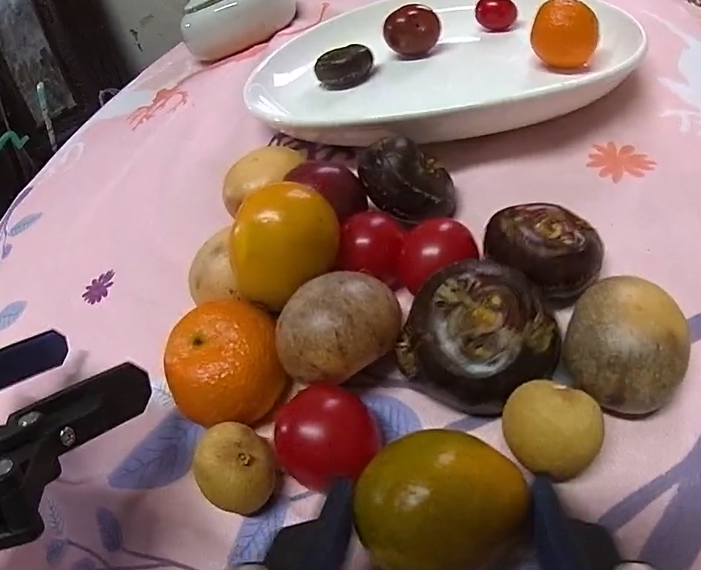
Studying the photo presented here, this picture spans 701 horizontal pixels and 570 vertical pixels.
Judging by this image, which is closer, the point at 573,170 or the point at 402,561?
the point at 402,561

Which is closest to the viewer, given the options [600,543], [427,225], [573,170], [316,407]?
[600,543]

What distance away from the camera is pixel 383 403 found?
0.489 feet

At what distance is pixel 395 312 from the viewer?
0.144m

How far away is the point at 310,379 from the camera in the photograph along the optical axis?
5.56 inches

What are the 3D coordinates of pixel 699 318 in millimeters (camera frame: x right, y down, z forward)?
(118, 7, 130)

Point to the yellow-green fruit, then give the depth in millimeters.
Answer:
(443,503), 93 millimeters

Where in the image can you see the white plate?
(327, 113)

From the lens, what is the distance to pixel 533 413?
0.362 ft

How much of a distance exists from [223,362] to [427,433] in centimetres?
7.1

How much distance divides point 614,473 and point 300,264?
0.115 m

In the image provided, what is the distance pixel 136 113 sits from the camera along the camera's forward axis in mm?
461

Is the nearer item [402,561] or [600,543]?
[600,543]

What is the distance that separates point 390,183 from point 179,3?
1.424 m

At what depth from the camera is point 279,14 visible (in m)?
0.485

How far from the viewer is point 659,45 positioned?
263mm

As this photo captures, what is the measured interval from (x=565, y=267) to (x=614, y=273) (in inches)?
1.18

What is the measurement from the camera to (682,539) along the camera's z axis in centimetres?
8.9

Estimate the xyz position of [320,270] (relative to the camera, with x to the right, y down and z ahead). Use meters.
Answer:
(-0.010, -0.005, 0.158)
